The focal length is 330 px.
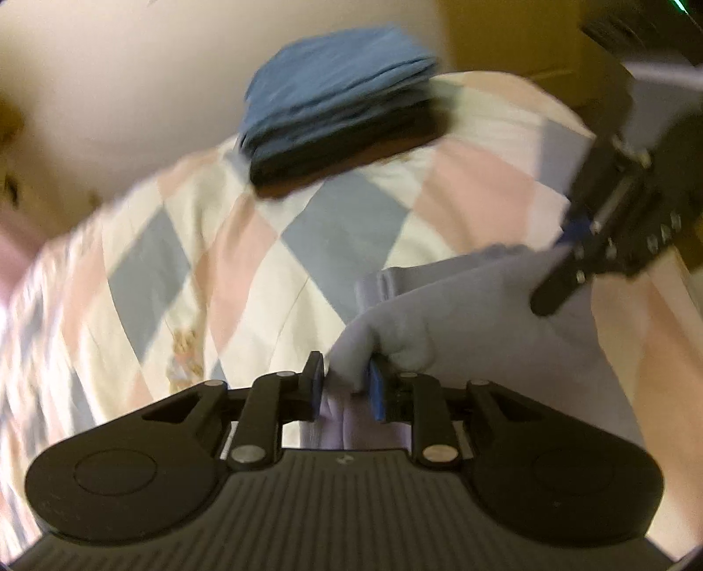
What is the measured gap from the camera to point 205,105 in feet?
4.05

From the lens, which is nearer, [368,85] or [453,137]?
[368,85]

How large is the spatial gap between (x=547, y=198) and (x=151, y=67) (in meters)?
1.50

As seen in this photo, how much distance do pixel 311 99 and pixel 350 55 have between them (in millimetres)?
122

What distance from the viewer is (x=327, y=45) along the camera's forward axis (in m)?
0.40

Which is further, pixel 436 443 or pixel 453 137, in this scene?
pixel 453 137

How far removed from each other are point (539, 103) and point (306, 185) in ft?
1.11

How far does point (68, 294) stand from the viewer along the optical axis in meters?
0.39

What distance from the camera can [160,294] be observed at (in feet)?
1.22

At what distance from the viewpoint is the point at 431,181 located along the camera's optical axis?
1.127 feet

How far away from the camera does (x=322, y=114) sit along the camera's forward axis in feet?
1.07

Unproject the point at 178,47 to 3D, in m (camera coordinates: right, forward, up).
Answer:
(-0.680, 0.963, 0.958)

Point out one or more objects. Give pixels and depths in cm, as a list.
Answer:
- cream wall [132,66]: 96.0 cm

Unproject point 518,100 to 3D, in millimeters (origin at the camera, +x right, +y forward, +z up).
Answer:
(235, 350, 244)

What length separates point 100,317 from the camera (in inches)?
13.96

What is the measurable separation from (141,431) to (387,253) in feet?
0.87

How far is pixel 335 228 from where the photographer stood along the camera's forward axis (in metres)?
0.34

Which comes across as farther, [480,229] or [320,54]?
[320,54]
